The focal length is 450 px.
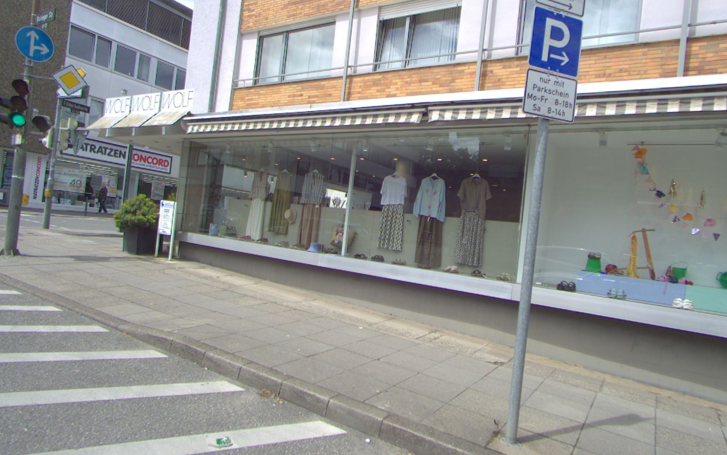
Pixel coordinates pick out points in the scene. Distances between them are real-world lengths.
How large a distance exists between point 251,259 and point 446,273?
4.20 metres

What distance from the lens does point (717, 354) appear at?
4.62m

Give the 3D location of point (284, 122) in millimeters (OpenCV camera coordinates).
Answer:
(-1315, -1687, 7732)

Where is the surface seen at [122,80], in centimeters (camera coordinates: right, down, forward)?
(-1397, -818, 2733)

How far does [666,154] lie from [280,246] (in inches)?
257

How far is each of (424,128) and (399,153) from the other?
211 cm

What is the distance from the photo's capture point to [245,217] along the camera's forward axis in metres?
10.1

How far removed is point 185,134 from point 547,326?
7.91 metres

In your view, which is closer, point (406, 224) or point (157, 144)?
point (406, 224)

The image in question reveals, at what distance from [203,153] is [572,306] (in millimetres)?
8604

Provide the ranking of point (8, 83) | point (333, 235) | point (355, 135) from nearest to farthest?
point (355, 135)
point (333, 235)
point (8, 83)

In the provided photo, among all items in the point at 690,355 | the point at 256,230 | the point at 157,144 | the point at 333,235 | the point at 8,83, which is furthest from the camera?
the point at 8,83

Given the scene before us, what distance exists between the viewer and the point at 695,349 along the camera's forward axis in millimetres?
4728

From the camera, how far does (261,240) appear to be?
9346 mm

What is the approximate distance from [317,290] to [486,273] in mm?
2911

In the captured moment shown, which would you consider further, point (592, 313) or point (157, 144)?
point (157, 144)

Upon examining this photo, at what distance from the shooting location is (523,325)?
19.0ft

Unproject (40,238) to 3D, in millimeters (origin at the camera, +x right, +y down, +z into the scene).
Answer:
(-7826, 268, 11509)

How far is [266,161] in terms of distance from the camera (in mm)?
12327

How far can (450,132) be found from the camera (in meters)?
6.57

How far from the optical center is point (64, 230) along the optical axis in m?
15.0

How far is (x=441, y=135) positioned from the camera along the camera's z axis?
6676 millimetres
